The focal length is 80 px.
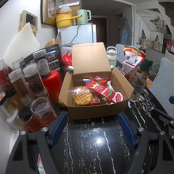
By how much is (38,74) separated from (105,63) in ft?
1.235

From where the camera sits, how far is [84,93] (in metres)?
0.370

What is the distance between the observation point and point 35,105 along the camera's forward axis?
0.277 m

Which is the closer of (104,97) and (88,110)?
(88,110)

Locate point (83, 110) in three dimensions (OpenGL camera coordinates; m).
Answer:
(-0.014, -0.085, -0.286)

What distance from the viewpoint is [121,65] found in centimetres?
76.3

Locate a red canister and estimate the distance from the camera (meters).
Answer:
[51, 83], 0.339 meters

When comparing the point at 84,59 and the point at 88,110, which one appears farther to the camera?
the point at 84,59

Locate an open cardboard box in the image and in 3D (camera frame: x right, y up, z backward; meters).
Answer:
(96, 111), at (0.034, -0.088, -0.289)

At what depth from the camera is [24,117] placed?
217 mm

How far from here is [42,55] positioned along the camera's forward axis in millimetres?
273

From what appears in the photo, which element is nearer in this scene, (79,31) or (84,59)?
(84,59)

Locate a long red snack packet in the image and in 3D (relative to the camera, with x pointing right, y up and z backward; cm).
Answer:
[100, 89], at (6.0, -1.2, -36.1)

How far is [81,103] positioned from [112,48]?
0.617 m

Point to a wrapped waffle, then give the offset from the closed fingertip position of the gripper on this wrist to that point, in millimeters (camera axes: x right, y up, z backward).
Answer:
[82, 98], offset (-29, -10, -235)

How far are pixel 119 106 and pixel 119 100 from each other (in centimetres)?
5.4

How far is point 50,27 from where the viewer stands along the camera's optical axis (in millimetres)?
774

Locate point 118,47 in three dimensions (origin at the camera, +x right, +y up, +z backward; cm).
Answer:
(38.4, 49.6, -88.9)

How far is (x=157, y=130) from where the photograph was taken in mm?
216

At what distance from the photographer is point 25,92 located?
0.246 meters

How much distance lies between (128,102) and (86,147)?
11.44 inches
